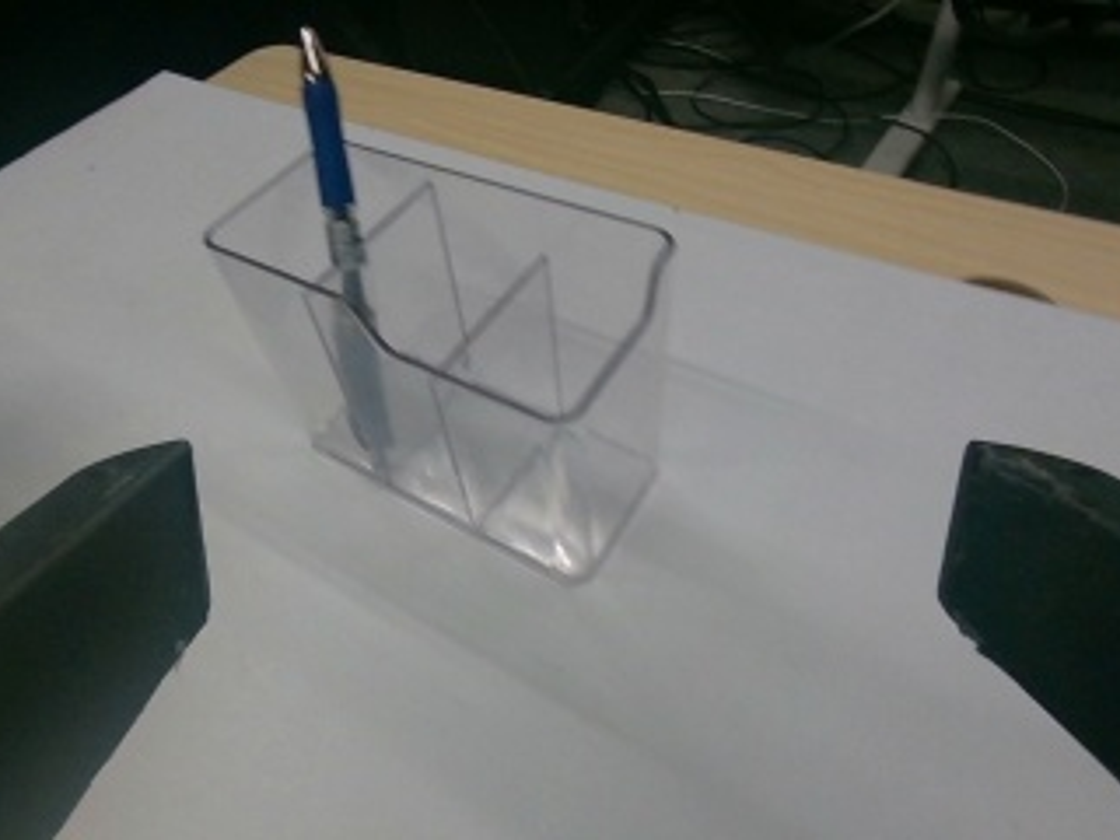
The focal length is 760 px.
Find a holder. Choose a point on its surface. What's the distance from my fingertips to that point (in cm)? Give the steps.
Where the fingertips would meet: pixel (559, 463), depth ~ 11.2 cm
Holder: pixel (582, 421), depth ~ 18.9 cm
Ahead = object depth - fingertip depth = 18.9 - 11.2 = 7.7 cm
Right of the fingertips ~ 1.2 cm
Down from the fingertips ~ -0.6 cm
Total distance = sqrt(ahead**2 + right**2 + down**2) = sqrt(7.7**2 + 1.2**2 + (-0.6)**2) = 7.8 cm
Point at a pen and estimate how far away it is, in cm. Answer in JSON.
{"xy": [337, 211], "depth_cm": 25.3}
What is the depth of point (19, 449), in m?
0.32
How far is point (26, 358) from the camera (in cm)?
35.8
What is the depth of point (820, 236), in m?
0.37
